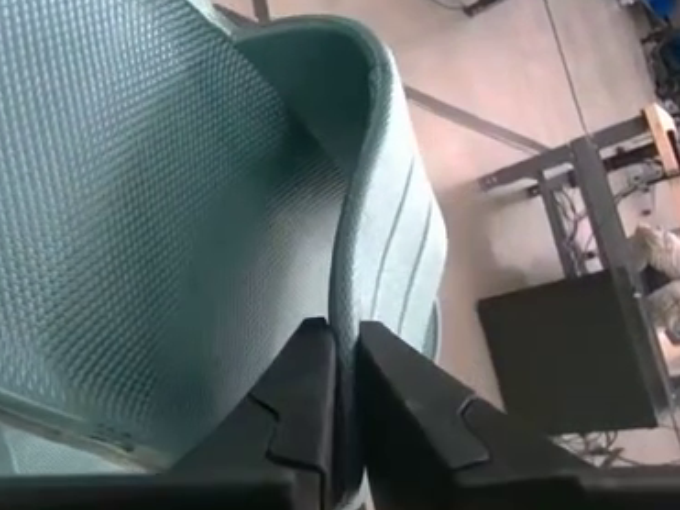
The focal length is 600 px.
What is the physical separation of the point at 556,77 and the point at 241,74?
4.62 m

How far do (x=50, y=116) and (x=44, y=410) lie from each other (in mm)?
58

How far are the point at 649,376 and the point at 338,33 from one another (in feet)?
8.19

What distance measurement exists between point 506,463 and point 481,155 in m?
3.10

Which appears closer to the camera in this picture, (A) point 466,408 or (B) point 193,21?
(A) point 466,408

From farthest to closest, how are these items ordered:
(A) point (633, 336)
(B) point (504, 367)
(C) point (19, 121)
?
(B) point (504, 367), (A) point (633, 336), (C) point (19, 121)

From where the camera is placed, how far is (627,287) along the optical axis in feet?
7.76

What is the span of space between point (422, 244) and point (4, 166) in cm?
9.1

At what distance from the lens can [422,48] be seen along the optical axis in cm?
283.3

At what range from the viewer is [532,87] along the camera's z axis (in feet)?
12.70

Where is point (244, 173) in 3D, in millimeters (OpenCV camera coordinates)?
(-24, -21, 151)

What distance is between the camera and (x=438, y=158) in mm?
2707

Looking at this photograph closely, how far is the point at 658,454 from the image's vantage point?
2.89 metres

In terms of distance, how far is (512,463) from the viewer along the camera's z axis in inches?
2.47

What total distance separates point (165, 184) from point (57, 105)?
1.13 inches

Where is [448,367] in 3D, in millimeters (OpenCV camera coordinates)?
(408, 428, 2329)

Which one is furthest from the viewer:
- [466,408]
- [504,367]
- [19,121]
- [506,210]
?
[506,210]

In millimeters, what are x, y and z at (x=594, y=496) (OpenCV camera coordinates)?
(16, 16, 40)

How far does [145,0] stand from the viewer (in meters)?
0.14

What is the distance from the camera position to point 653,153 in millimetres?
2700

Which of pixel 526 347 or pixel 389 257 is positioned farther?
pixel 526 347

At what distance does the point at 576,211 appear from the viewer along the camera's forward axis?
9.842 ft

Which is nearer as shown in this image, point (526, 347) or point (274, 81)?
point (274, 81)
